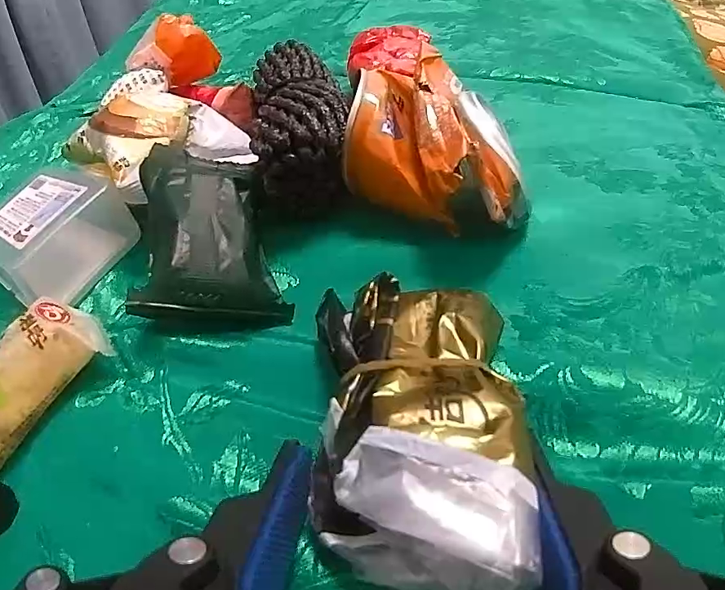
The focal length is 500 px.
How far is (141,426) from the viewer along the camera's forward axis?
0.136 metres

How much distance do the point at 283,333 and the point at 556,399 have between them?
0.083m

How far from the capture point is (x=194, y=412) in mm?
137

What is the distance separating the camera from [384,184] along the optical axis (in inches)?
6.73

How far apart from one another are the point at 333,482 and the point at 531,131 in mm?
202

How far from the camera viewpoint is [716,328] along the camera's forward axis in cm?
12.8

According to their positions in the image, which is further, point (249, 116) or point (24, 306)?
point (249, 116)

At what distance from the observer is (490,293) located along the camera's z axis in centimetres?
15.4

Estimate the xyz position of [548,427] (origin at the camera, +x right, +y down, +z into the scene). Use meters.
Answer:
(0.047, 0.033, 0.118)

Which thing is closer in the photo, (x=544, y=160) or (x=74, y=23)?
(x=544, y=160)

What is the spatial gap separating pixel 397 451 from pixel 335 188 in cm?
11.7

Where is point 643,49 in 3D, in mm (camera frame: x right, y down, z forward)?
(225, -208, 330)

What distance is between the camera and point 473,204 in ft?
0.500

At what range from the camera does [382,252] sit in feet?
0.577

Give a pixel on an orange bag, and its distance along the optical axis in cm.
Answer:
(429, 154), 16.0 cm

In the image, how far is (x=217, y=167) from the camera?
0.599 feet

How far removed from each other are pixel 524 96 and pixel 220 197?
7.44 inches

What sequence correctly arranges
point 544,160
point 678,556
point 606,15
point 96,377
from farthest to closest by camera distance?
point 606,15 → point 544,160 → point 96,377 → point 678,556
